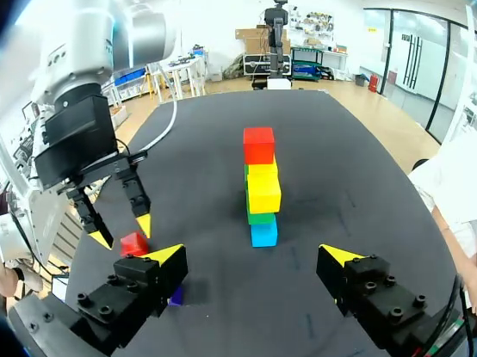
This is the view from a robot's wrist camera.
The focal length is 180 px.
how wide the red cube near (257, 138) is? Answer in centimetres. Reply in plain English.
Measured across, the red cube near (257, 138) comes to 3.0 centimetres.
What does the yellow cube near (263, 186) measure across? Answer in centimetres. Reply in plain English.
The width across the yellow cube near (263, 186) works out to 3.0 centimetres.
Give me the direct distance from the red cube near (257, 138) to the yellow cube near (263, 186). Answer in centimetres. Reply in plain English.
A string stretched from the red cube near (257, 138) to the yellow cube near (263, 186) would measure 4.8 centimetres.
Find the depth of the yellow cube near (263, 186). Answer in centimetres. Reply in plain English.
From where the picture was taken, the yellow cube near (263, 186) is about 17.5 centimetres away.
